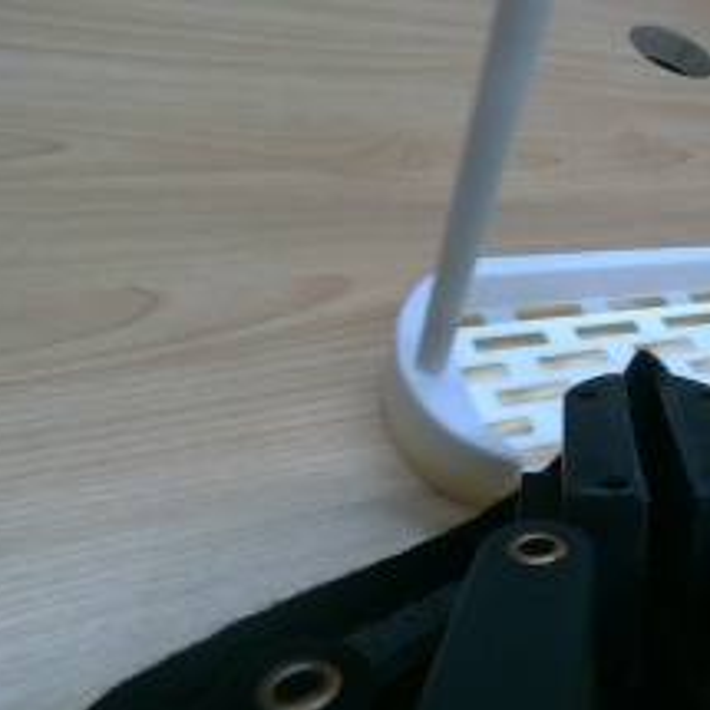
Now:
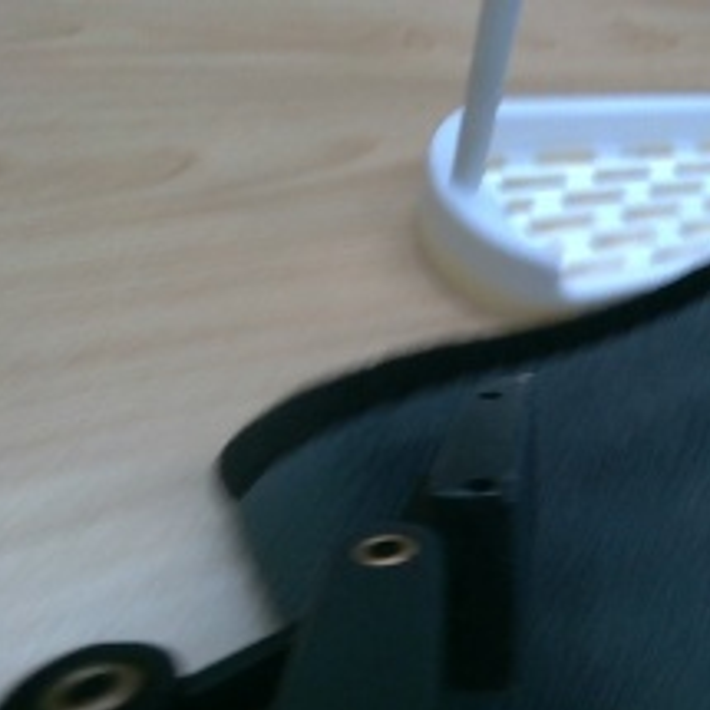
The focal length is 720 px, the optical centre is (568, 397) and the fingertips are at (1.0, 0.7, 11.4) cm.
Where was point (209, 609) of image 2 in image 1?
out of view
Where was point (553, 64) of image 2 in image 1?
[554, 184]
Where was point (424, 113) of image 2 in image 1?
[409, 246]
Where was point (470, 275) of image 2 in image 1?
[427, 458]
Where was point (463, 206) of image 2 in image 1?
[425, 393]
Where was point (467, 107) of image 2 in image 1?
[438, 276]
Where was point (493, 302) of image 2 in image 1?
[448, 484]
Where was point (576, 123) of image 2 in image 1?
[559, 278]
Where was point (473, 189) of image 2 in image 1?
[438, 373]
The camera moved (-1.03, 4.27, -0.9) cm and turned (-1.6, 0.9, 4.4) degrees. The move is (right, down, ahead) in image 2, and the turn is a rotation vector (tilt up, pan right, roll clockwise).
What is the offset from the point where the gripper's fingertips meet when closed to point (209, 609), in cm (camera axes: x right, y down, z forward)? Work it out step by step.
Same point in image 1: out of view, so can't triangulate
Estimated depth ≈ 12.8 cm
Right of the camera = (x - centre x) × depth / focal length = (209 - 568) × 12.8 / 720 = -6.4 cm
Down from the camera = (y - centre y) × depth / focal length = (609 - 397) × 12.8 / 720 = 3.8 cm
From the fingertips = (right, down, depth) - fingertips = (-6.4, 3.8, 12.8) - (1.0, 0.7, 11.4) = (-7.4, 3.1, 1.4) cm
Between the fingers? no
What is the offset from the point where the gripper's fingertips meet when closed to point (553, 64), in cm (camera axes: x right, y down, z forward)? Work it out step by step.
Same point in image 1: (554, 184)
Lens distortion: small
Corrected for the turn = (554, 184) rotated by (1.6, -0.9, -4.4) degrees = (525, 164)
Shift in y = 164 - 64 = 100 px
Pixels from centre = 164 - 397 = -233 px
Depth = (focal length × move down - pixels from centre × move ahead) / shift = (720 × 4.27 - (-233) × (-0.9)) / 100 = (3074.4 - 209.7) / 100 = 2864.7 / 100 = 28.6 cm
Right of the camera = (x - centre x) × depth / focal length = (553 - 568) × 28.6 / 720 = -0.6 cm
Down from the camera = (y - centre y) × depth / focal length = (64 - 397) × 28.6 / 720 = -13.2 cm
From the fingertips = (right, down, depth) - fingertips = (-0.6, -13.2, 28.6) - (1.0, 0.7, 11.4) = (-1.6, -13.9, 17.2) cm
Between the fingers? no
